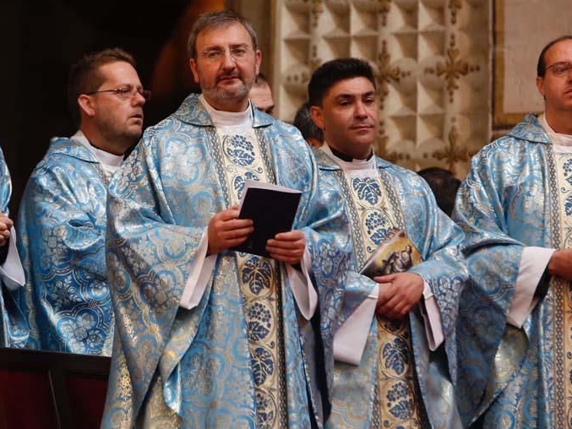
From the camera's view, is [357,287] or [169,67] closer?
[357,287]

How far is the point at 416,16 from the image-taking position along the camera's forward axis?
58.8 ft

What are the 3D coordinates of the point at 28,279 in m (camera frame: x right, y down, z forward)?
(-1.08, 0.27, 13.09)

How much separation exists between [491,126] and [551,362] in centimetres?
482

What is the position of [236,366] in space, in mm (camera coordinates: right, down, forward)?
(-164, 500, 10246)

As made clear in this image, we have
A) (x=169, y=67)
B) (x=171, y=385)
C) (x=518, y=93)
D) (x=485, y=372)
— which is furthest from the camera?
(x=169, y=67)

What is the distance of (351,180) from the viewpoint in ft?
40.2

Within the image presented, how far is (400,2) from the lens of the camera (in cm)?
1796

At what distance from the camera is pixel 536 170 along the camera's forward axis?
12819mm

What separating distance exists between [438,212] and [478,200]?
0.39m

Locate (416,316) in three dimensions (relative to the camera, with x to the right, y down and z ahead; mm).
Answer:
(489, 381, 11674)

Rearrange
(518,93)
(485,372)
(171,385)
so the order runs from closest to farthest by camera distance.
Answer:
(171,385)
(485,372)
(518,93)

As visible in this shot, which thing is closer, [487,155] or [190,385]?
[190,385]

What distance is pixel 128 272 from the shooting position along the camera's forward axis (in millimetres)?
10582

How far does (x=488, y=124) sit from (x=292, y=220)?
6834 mm

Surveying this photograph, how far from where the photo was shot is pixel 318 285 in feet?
35.3

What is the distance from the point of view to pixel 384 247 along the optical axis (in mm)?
11705

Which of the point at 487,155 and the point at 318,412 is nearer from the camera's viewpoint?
the point at 318,412

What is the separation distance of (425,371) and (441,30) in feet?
21.0

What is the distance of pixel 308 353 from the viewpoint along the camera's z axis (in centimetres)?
1083

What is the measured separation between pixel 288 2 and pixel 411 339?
703cm

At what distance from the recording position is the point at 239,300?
10.5 metres

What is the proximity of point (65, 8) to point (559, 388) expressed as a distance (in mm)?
11981
